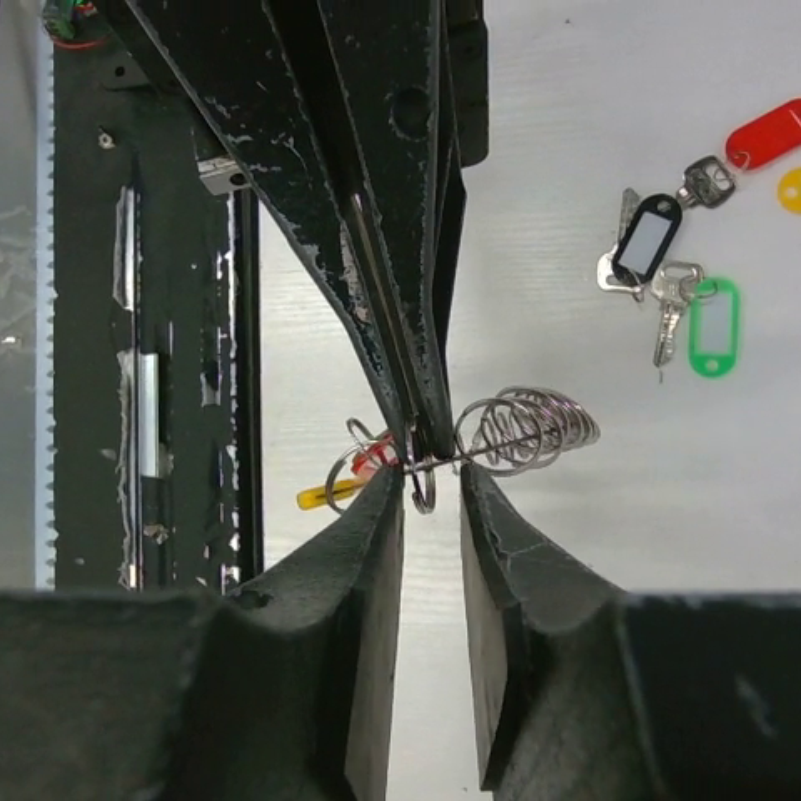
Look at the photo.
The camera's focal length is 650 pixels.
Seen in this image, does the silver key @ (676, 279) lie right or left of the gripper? right
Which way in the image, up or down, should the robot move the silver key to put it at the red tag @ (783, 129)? up
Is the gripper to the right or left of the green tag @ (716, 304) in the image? left
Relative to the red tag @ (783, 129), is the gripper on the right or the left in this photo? left
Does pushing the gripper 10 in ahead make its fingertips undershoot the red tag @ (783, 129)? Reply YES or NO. NO.
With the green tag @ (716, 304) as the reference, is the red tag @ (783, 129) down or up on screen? up
